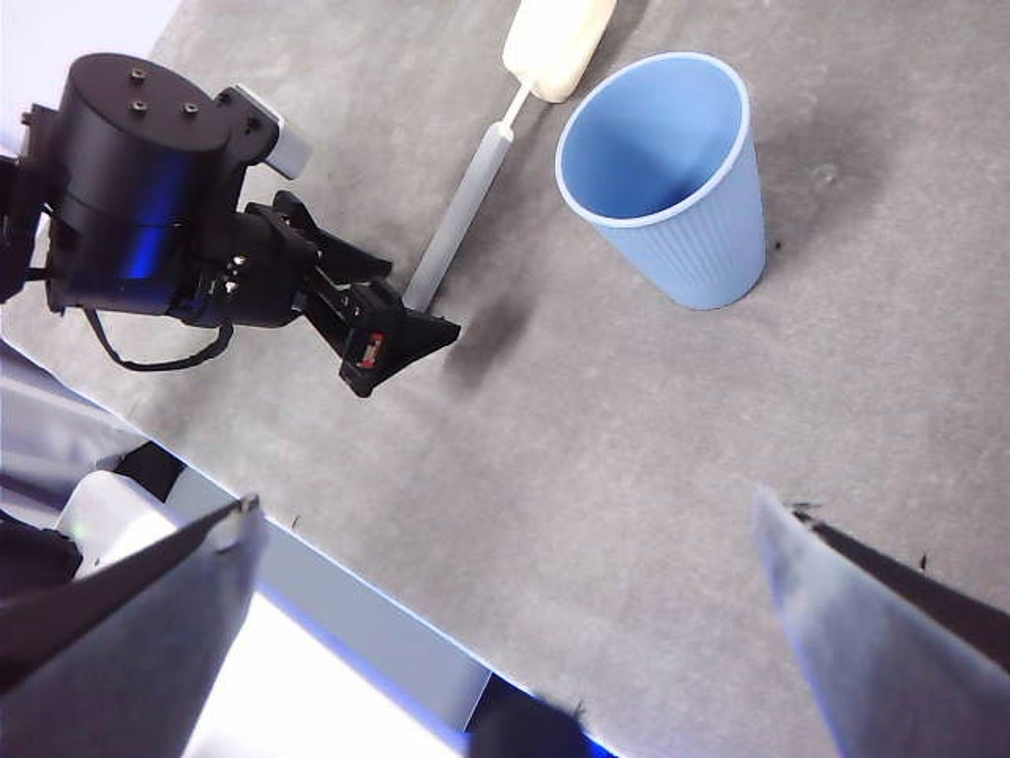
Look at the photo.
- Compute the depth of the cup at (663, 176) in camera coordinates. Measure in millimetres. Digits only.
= 364
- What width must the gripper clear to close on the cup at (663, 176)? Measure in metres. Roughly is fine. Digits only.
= 0.08
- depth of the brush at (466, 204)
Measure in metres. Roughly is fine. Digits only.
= 0.47
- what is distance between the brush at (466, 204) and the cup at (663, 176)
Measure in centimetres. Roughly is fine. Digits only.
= 15
